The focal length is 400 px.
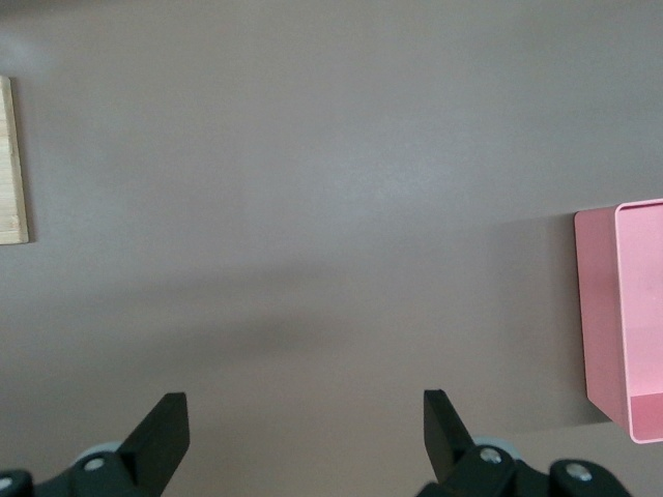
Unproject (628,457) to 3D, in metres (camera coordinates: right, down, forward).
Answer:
(0.468, 0.330, 0.633)

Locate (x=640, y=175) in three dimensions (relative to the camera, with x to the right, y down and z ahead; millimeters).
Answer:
(459, -112, 594)

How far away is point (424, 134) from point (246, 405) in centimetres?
49.0

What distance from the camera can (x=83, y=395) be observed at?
2.001 ft

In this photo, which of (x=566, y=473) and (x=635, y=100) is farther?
(x=635, y=100)

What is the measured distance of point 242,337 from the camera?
0.607 meters

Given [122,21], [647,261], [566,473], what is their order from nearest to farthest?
[566,473]
[122,21]
[647,261]

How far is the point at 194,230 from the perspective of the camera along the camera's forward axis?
592 mm

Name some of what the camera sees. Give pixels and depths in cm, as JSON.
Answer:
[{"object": "bin", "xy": [623, 311], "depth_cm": 51.7}]

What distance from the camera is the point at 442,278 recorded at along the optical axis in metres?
0.603

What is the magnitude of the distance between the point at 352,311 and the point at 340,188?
0.602 feet

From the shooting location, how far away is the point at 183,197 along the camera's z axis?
0.587 metres

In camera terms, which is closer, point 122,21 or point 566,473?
point 566,473

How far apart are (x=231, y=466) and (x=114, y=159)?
1.638 ft

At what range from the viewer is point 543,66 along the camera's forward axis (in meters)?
0.578

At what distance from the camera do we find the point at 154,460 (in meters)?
0.122

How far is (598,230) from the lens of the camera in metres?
0.546

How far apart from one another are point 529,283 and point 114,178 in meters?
0.639
